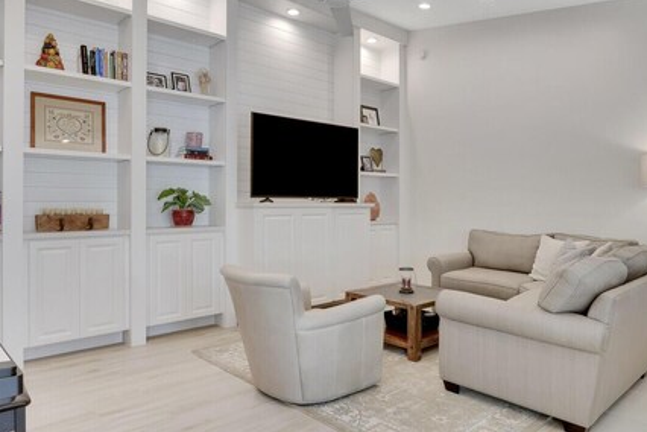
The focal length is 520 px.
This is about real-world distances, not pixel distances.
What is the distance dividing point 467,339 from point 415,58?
4.33 m

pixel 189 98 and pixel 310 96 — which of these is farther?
pixel 310 96

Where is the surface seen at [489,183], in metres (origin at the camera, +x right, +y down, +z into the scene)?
(1.91, -0.38, 6.01)

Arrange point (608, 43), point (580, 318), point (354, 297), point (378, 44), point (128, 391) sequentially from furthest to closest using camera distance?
point (378, 44), point (608, 43), point (354, 297), point (128, 391), point (580, 318)

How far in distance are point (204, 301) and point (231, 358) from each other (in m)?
0.87

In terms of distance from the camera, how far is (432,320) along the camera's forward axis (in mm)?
4495

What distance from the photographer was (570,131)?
5434 mm

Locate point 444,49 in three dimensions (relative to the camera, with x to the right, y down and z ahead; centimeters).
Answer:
(149, -205, 630)

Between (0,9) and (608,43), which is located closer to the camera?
(0,9)

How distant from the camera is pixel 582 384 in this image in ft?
9.01

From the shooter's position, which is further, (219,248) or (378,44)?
(378,44)

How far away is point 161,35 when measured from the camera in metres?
4.56

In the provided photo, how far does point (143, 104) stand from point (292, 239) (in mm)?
1840

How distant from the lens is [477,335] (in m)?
3.17

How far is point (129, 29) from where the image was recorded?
412cm

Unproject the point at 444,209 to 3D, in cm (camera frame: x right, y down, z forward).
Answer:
(148, -9, 642)

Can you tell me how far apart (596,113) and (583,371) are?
3436mm

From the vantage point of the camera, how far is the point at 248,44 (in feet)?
17.3

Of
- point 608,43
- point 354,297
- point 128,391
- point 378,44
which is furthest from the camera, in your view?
point 378,44

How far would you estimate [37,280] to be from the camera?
3.74 metres

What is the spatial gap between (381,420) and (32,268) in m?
2.58

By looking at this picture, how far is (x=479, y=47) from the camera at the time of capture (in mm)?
6018

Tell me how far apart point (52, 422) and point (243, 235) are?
2279mm
